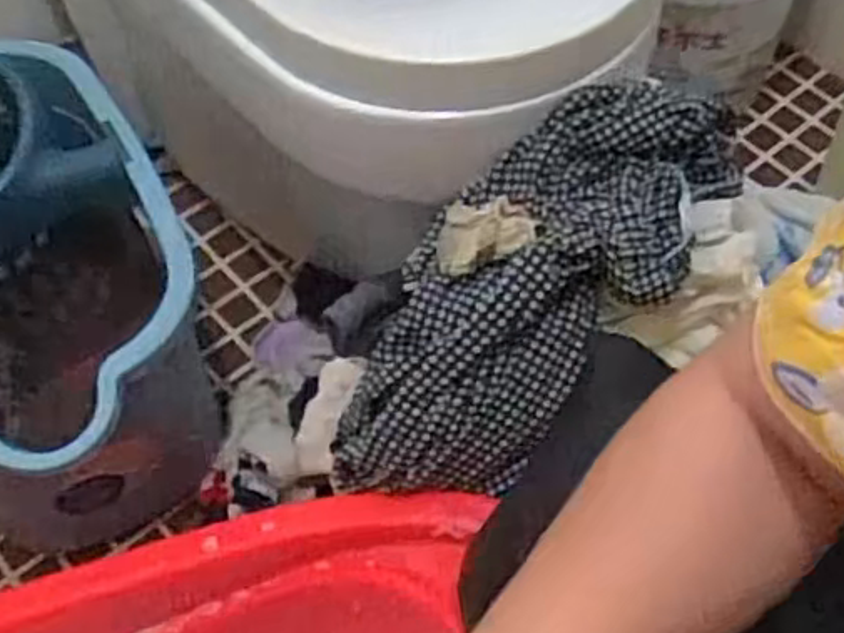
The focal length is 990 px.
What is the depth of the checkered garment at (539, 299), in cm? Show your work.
Edge pixels: (688, 92), (341, 489)
Real span ≈ 36.5 cm
Span in pixels = √((688 - 341)² + (489 - 92)²) = 527 px
Depth = focal length × real span / span in pixels = 990 × 36.5 / 527 = 68.6 cm
